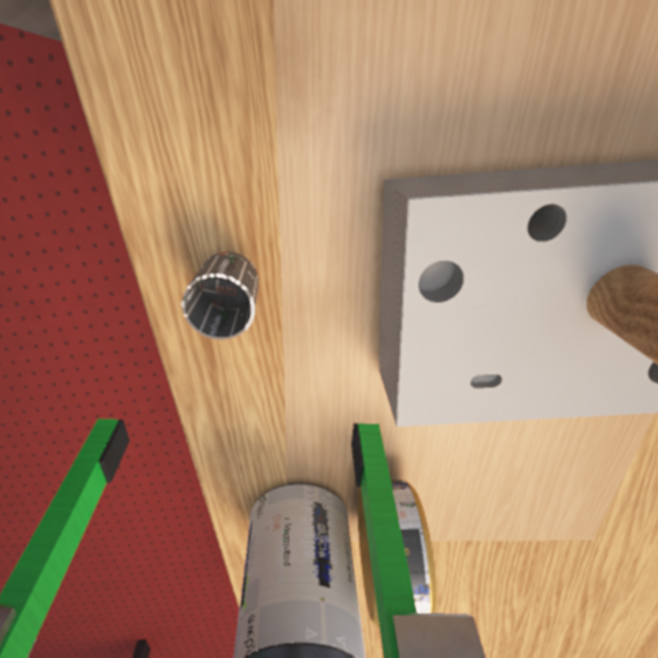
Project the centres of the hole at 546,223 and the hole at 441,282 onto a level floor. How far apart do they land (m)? 0.05
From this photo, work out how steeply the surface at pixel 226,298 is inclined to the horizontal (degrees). 1
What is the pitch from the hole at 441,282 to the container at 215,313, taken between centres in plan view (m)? 0.10
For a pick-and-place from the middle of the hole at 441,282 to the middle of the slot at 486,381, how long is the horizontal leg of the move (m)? 0.06
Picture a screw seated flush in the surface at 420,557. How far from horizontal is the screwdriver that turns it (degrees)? 39
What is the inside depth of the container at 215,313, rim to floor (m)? 0.03
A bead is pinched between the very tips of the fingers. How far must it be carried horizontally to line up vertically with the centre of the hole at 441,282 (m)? 0.09
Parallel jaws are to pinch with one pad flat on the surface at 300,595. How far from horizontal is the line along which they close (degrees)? 0
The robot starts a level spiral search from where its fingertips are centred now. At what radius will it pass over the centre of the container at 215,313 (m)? 0.02
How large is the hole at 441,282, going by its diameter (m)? 0.02
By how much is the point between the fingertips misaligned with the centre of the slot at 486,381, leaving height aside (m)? 0.11
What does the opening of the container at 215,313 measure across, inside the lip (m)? 0.03
